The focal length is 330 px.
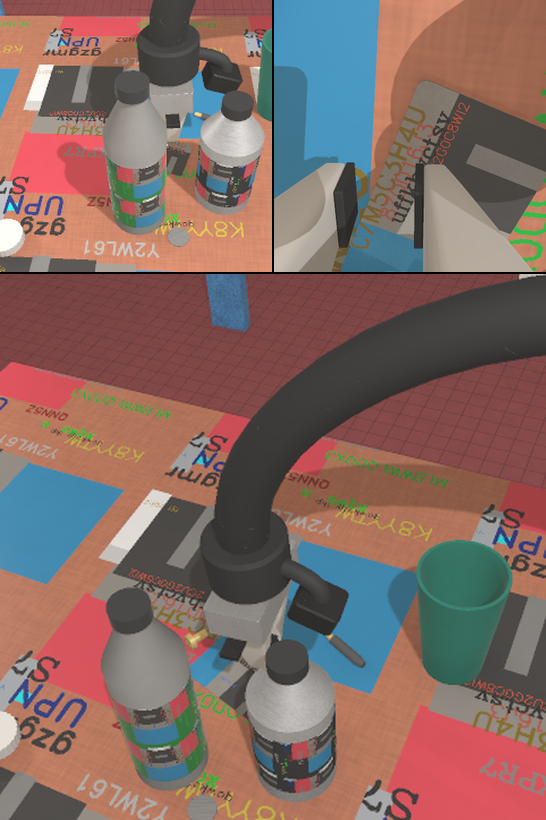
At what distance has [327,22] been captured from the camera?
101 mm

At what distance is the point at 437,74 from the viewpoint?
10.5cm

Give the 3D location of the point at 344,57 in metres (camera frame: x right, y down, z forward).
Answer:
(-0.021, -0.025, 0.105)

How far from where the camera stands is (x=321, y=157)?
118mm

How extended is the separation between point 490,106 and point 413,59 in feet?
0.097

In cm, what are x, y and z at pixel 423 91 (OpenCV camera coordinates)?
(0.5, -1.4, 10.6)

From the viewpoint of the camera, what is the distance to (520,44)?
0.329 feet

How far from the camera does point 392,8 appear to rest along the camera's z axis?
0.324ft

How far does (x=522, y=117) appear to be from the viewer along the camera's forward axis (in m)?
0.109

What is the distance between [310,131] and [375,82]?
2.9 centimetres

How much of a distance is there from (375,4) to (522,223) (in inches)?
3.63

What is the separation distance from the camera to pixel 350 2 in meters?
0.099

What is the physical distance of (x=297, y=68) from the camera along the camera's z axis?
107 mm

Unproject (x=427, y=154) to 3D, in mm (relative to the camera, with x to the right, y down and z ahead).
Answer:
(6, 6, 114)

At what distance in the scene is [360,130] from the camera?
0.113 meters

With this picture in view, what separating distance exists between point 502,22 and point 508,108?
0.027 metres

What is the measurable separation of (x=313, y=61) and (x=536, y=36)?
7.0 centimetres
